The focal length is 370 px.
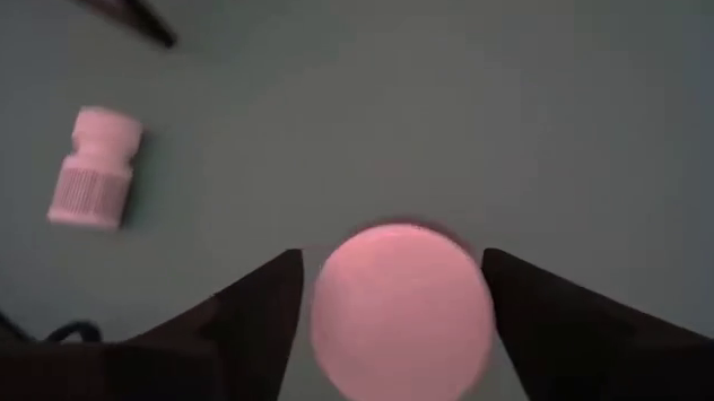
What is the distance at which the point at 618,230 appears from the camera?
0.674ft

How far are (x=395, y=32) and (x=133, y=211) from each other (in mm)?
205

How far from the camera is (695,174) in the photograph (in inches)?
8.12

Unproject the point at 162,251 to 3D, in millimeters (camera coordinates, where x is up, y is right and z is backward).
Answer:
(-32, -121, -227)

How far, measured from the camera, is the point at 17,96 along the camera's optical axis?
25.6cm

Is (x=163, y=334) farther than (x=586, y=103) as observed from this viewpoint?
No

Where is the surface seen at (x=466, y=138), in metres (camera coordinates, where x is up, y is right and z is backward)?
(0.038, 0.066, -0.222)

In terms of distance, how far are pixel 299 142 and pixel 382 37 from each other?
0.087m

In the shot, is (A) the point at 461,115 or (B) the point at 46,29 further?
(B) the point at 46,29

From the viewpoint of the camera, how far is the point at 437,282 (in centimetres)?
10.2

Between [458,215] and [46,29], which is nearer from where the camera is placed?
[458,215]

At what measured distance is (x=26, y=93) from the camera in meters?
0.256

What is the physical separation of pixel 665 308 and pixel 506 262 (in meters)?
0.173

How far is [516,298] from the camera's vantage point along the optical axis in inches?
3.38

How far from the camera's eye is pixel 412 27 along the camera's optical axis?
9.34 inches

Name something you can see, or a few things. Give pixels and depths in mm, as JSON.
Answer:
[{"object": "round white cap", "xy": [403, 311], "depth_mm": 102}]

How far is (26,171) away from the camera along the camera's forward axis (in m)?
0.245

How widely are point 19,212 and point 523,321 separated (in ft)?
0.995
